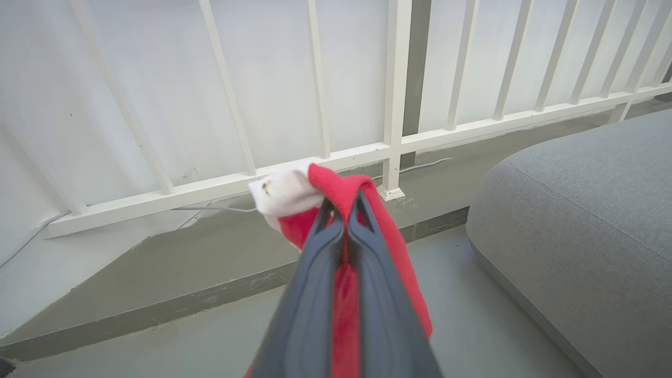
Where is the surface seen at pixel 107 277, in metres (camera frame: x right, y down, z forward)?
(-0.586, 0.252, 0.629)

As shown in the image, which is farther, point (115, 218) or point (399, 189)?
point (399, 189)

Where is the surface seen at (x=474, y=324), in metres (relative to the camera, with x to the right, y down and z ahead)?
(0.312, 0.324, 0.554)

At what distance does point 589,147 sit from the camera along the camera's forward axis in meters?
0.48

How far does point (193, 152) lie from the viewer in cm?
81.0

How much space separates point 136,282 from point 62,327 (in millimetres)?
163

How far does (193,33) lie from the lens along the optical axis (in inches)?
25.65

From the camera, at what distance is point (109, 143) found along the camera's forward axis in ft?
2.00

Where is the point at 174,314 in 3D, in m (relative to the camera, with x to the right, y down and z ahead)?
(-0.388, 0.326, 0.597)

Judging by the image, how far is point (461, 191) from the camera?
832 millimetres

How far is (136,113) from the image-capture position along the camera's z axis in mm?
498

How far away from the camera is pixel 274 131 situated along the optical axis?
2.836ft

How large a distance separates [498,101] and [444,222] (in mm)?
433

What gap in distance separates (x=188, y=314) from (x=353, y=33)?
90.8cm

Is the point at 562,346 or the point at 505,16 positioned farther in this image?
the point at 505,16

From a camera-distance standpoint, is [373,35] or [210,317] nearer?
[210,317]

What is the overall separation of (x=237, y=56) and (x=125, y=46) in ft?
0.87

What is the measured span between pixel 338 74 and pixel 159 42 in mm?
504

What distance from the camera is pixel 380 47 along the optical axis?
0.83m

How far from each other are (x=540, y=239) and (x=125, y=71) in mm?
997

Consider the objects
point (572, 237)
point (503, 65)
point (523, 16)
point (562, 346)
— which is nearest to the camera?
point (572, 237)

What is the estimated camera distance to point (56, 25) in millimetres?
470

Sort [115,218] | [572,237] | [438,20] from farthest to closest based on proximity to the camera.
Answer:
[438,20] → [115,218] → [572,237]
